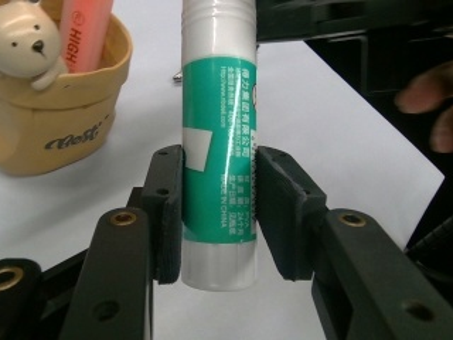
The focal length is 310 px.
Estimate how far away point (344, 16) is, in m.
0.139
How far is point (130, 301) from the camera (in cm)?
4.8
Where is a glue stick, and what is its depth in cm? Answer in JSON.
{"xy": [217, 20], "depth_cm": 8.8}
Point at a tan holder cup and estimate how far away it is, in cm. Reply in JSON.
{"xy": [36, 129], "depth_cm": 15.0}
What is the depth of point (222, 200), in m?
0.086
